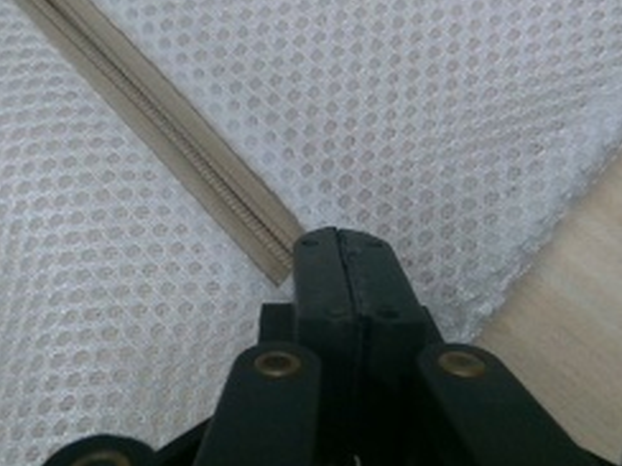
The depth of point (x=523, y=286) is 4.3 in.
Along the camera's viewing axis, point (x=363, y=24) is 4.3 in out.
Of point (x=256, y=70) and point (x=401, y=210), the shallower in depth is point (x=401, y=210).
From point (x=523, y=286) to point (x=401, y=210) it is 1.2 in.
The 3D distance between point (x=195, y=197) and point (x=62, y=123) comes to 1.8 in.
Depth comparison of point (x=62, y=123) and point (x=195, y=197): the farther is point (x=62, y=123).
